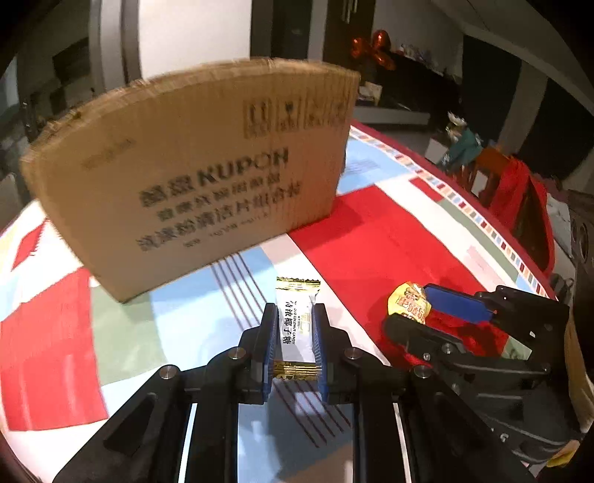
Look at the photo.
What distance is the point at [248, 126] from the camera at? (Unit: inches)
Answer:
4.6 in
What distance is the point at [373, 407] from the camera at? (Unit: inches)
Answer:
2.1 in
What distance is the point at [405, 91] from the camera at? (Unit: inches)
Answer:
89.2 in
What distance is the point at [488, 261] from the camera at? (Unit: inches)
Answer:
8.7 in
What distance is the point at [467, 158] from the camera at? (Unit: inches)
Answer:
16.2 in
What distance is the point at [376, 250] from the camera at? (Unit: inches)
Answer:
8.6 in
